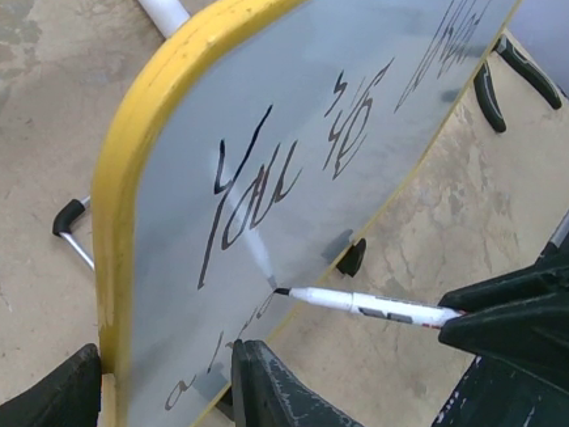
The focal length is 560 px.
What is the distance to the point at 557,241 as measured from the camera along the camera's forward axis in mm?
596

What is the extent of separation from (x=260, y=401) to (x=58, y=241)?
10.44 inches

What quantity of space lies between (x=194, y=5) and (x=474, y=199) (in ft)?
1.011

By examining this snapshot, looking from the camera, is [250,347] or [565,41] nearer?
[250,347]

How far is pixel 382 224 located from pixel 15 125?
0.966 ft

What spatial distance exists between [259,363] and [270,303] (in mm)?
153

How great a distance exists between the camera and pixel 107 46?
16.30 inches

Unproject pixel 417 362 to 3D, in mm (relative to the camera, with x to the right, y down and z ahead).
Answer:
(102, 115, 444)

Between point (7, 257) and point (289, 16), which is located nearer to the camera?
point (289, 16)

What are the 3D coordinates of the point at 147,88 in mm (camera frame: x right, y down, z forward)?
(-20, -18, 82)

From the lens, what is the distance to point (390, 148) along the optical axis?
0.977ft

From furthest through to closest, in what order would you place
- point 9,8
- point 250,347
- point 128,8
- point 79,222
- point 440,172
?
point 440,172
point 128,8
point 9,8
point 79,222
point 250,347

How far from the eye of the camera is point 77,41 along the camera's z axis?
1.319 feet

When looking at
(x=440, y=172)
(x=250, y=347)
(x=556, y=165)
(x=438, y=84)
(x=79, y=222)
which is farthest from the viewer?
(x=556, y=165)

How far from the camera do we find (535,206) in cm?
60.0

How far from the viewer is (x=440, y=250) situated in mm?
505

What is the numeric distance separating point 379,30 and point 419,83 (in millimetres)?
104

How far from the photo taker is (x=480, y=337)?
0.256 m

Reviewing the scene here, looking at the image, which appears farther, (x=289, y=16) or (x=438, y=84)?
(x=438, y=84)

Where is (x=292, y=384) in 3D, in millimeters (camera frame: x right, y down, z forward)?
(1, 34, 111)

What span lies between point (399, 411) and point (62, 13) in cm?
38.3

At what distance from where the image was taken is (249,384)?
12.0cm

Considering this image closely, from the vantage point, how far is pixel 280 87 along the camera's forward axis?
119 mm
